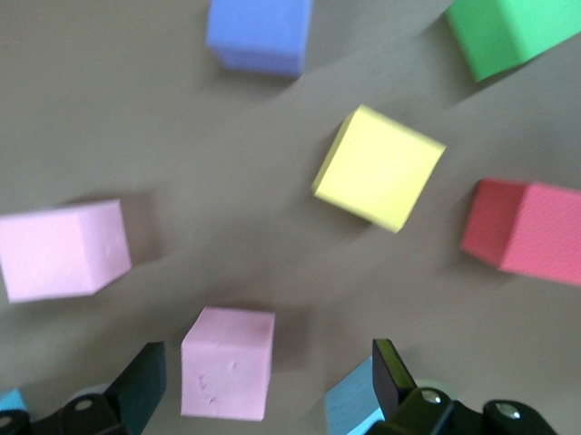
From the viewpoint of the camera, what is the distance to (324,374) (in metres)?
0.319

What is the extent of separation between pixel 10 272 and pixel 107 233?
66mm

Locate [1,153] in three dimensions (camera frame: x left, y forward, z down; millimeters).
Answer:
(243, 290, -55)

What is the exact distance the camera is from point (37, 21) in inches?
10.70

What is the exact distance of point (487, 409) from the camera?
0.097m

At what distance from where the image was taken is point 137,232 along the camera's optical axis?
299mm

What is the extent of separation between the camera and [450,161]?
0.283m

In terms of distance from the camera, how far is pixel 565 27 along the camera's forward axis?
21.0 centimetres

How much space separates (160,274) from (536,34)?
0.322 meters

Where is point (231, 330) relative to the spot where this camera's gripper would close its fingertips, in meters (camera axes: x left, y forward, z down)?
(0.037, 0.111, 0.027)

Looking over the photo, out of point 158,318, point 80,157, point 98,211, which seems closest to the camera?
point 98,211

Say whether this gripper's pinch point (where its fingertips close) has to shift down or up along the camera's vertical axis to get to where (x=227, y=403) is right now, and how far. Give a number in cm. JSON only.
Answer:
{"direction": "down", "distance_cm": 7.7}

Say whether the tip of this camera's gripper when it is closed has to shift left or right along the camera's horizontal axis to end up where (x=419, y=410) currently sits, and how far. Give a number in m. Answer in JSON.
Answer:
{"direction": "right", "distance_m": 0.047}

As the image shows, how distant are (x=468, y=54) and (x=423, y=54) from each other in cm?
3.4

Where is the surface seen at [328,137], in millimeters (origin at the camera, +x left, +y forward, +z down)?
(-29, 282, -66)

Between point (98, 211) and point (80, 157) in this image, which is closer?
point (98, 211)

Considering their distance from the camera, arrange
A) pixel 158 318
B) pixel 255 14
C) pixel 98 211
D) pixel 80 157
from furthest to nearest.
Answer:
pixel 158 318 → pixel 80 157 → pixel 98 211 → pixel 255 14

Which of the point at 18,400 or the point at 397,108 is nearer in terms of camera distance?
the point at 397,108

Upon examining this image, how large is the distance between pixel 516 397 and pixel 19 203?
1.555ft

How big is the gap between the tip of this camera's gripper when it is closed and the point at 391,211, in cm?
12.1

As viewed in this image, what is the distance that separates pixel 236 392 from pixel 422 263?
18.2cm

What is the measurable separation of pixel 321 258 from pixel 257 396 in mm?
118

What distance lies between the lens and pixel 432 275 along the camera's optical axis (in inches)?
11.83

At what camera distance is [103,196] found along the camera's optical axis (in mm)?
295

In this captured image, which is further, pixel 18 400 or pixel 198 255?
pixel 18 400

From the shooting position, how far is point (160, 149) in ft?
0.941

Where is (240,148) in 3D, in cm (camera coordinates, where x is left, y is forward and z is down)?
(4.3, 28.5, -5.8)
